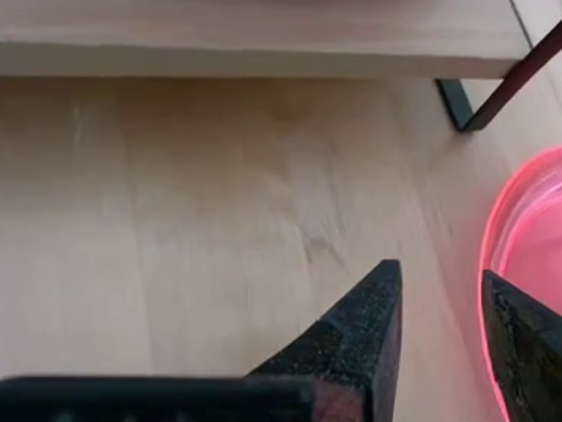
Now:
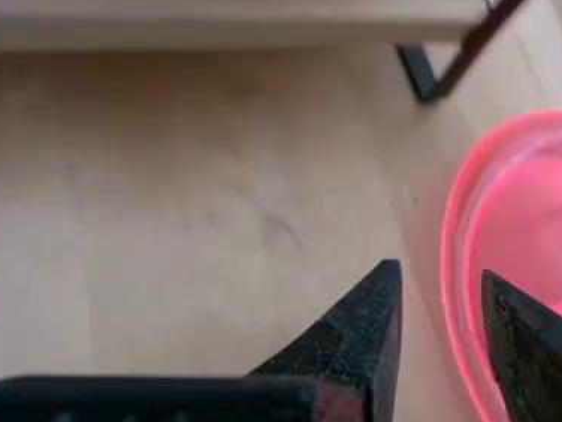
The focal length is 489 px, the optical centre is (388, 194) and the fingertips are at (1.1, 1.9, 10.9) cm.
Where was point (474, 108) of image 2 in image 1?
[507, 140]
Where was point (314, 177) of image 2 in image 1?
[355, 199]
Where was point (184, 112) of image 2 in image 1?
[237, 134]
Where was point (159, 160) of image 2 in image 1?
[210, 177]
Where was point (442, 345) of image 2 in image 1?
[473, 359]
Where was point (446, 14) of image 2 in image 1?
[487, 53]
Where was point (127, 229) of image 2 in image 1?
[180, 241]
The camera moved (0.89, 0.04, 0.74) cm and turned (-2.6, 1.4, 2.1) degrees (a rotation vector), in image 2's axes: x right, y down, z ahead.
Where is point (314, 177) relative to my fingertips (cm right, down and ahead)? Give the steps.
In image 1: (355, 199)
Lens distortion: small
Without the rotation = (355, 199) rotated by (2.6, -1.4, -2.1) degrees = (343, 178)
Shift in x = 343 - 314 = 29 px
Pixels from centre = 343 - 388 = -45 px
Depth = (focal length × move right - pixels from centre × move ahead) / shift = (489 × 0.89 - (-45) × 0.74) / 29 = (435.21 - (-33.3)) / 29 = 468.51 / 29 = 16.2 cm
Right of the camera = (x - centre x) × depth / focal length = (314 - 388) × 16.2 / 489 = -2.5 cm
Down from the camera = (y - centre y) × depth / focal length = (177 - 194) × 16.2 / 489 = -0.6 cm
Offset = (right, down, depth) - fingertips = (-2.5, -0.6, 16.2) - (1.1, 1.9, 10.9) = (-3.6, -2.5, 5.3) cm
Is that point where the fingertips would close? no
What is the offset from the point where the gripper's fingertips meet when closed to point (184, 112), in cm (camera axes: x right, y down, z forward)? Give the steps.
In image 1: (237, 134)
Lens distortion: small
Without the rotation = (237, 134) rotated by (2.6, -1.4, -2.1) degrees = (220, 117)
Shift in x = 220 - 184 = 36 px
Pixels from centre = 220 - 388 = -168 px
Depth = (focal length × move right - pixels from centre × move ahead) / shift = (489 × 0.89 - (-168) × 0.74) / 36 = (435.21 - (-124.32)) / 36 = 559.53 / 36 = 15.5 cm
Right of the camera = (x - centre x) × depth / focal length = (184 - 388) × 15.5 / 489 = -6.5 cm
Down from the camera = (y - centre y) × depth / focal length = (112 - 194) × 15.5 / 489 = -2.6 cm
Offset = (right, down, depth) - fingertips = (-6.5, -2.6, 15.5) - (1.1, 1.9, 10.9) = (-7.6, -4.5, 4.6) cm
Is that point where the fingertips would close? no
